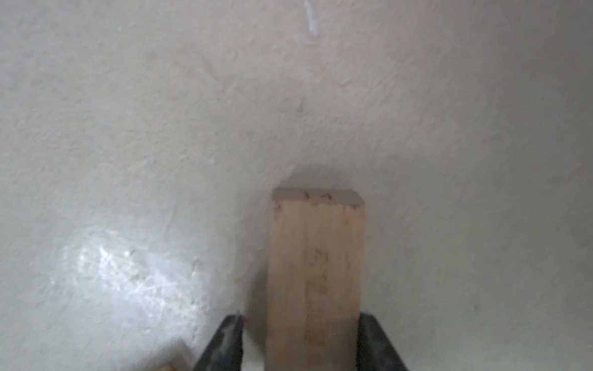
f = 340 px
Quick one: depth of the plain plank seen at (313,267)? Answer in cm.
8.8cm

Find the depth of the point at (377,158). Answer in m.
0.101m

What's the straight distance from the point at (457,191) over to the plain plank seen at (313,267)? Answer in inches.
1.9in

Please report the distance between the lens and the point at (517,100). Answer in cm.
9.8cm

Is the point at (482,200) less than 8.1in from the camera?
Yes

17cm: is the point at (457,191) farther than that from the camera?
No

